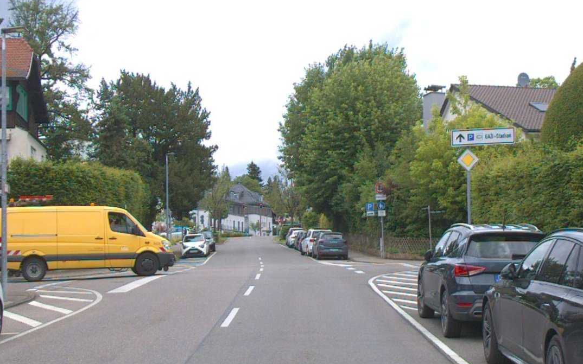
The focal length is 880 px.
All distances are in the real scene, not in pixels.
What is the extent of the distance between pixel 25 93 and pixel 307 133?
22.0 metres

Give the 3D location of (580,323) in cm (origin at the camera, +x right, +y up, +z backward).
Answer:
(215, -100, -642)

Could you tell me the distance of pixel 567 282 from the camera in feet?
23.6

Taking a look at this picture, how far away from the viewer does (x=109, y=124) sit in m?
55.3

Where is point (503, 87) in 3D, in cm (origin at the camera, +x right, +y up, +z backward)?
(1396, 598, -5770)

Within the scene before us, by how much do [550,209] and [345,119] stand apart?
45.8 meters

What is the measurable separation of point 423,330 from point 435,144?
31.6 m

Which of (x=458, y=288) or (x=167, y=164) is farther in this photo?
(x=167, y=164)

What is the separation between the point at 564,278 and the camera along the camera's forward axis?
7350 millimetres

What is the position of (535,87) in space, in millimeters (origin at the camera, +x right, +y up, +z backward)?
(19047, 7065, -68212)

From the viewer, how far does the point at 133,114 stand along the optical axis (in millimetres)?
59770

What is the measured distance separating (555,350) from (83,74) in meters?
61.2

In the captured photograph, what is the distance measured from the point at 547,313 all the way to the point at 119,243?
77.8 ft

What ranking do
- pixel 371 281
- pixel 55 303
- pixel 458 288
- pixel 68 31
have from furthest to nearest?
pixel 68 31
pixel 371 281
pixel 55 303
pixel 458 288

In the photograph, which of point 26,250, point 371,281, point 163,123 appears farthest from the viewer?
point 163,123

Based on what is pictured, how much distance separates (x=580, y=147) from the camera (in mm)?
16487

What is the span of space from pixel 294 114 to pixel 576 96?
5102 cm

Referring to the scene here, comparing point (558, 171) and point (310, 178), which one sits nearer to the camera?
point (558, 171)

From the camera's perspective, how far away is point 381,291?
66.8ft

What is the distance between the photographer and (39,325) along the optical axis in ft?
47.9

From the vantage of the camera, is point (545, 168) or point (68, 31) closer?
point (545, 168)

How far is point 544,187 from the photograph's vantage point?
1887 centimetres

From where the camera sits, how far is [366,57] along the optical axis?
68712 millimetres
